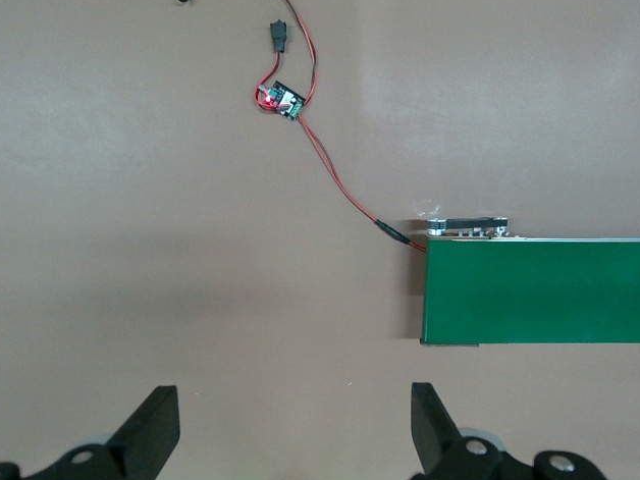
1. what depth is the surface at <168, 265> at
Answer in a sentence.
In camera coordinates, the surface at <168, 265> has a depth of 604 millimeters.
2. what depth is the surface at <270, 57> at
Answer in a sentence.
In camera coordinates, the surface at <270, 57> has a depth of 552 millimeters.
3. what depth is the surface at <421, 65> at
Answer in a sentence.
In camera coordinates, the surface at <421, 65> has a depth of 554 millimeters.
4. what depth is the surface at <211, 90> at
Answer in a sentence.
In camera coordinates, the surface at <211, 90> has a depth of 560 millimeters.
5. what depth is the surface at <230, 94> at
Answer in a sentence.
In camera coordinates, the surface at <230, 94> has a depth of 561 millimeters.
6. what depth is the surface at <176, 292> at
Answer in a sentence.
In camera coordinates, the surface at <176, 292> has a depth of 612 millimeters.
